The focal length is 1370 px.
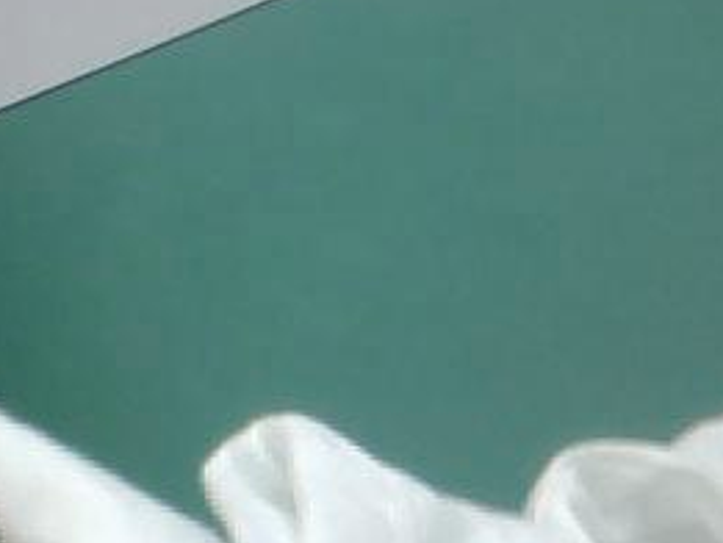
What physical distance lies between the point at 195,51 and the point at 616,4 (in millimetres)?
164

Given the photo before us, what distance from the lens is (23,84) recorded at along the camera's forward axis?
550 millimetres

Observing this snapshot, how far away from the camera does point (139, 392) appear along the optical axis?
0.461 meters

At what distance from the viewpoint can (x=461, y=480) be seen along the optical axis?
437 mm

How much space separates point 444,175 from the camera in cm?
51.3

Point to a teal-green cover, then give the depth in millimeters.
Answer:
[522, 167], 513 millimeters

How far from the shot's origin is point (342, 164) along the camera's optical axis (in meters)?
0.519

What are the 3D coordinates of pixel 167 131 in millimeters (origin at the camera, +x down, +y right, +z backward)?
(-55, -75, -534)

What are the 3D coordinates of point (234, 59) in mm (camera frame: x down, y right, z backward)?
(-86, -51, -556)

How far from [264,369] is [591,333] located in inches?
4.25

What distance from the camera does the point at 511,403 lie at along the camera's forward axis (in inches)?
17.88

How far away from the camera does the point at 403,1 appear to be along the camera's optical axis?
569mm

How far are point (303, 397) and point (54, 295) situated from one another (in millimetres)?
103

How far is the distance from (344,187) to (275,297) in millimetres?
55

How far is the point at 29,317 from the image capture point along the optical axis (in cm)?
48.3
